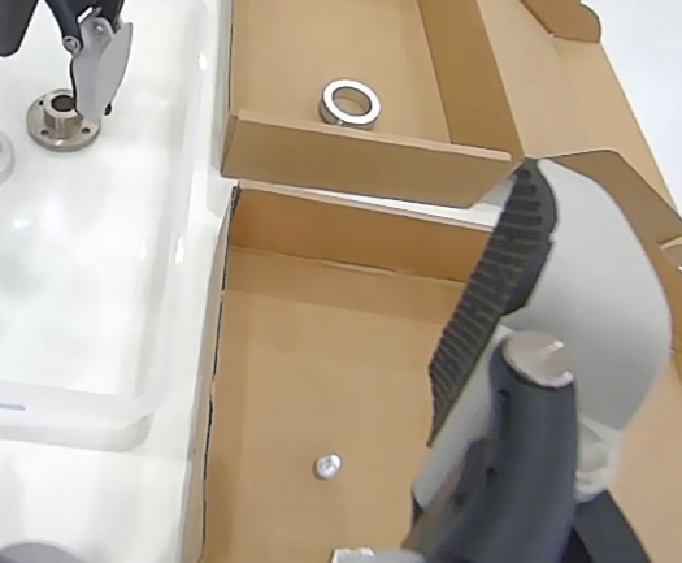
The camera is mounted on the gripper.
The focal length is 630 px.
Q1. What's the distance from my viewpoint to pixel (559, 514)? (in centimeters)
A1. 7.7 cm

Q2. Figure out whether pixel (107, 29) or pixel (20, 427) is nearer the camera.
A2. Pixel (107, 29)

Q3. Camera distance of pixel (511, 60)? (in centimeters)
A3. 56.8 cm

